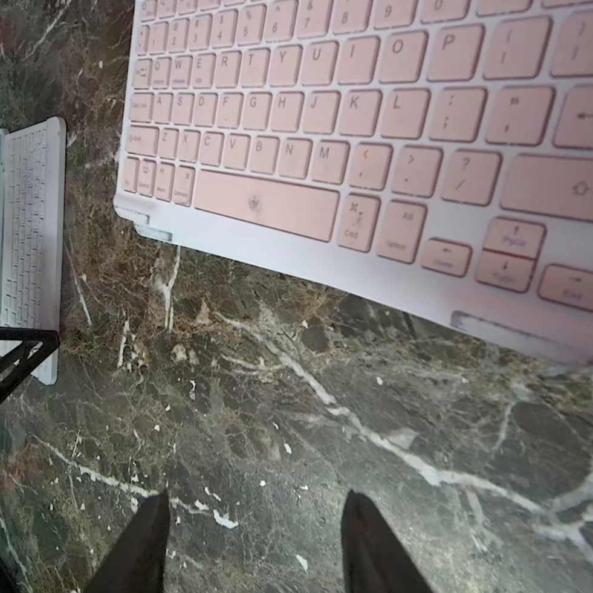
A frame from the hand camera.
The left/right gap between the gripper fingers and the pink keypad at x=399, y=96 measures 0.046 m to the right.
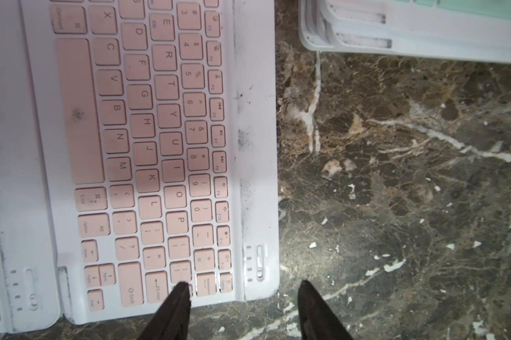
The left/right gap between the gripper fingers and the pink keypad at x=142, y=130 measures 0.067 m to the left.
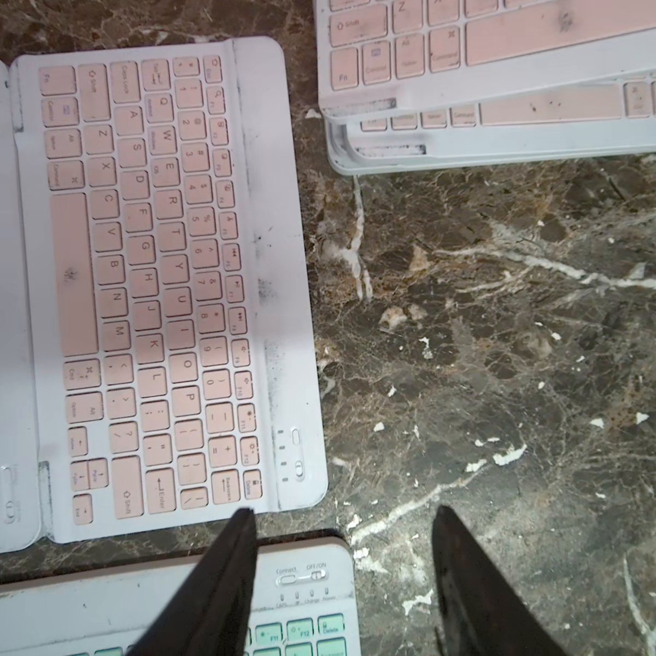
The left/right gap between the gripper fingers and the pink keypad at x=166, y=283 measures 0.099 m to the left.
